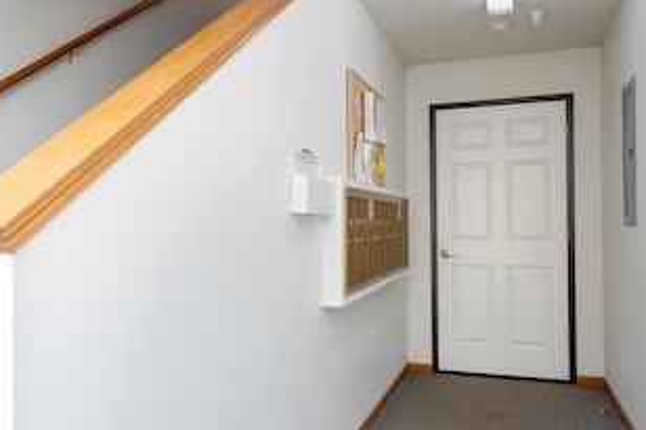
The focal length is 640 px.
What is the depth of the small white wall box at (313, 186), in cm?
238.5
